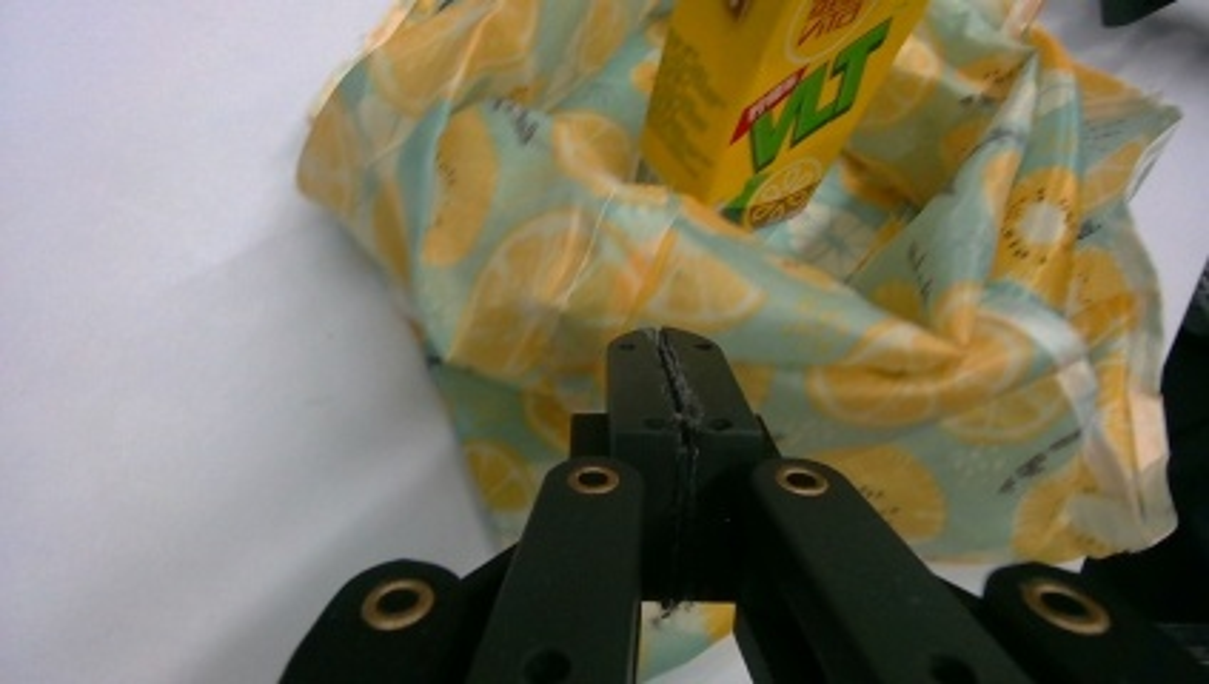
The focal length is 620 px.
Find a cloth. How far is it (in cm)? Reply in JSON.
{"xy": [571, 283], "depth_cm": 12.5}
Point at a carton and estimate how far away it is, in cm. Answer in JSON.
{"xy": [771, 101], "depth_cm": 18.0}
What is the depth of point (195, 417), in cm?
17.1
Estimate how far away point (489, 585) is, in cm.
6.4
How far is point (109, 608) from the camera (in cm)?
14.5
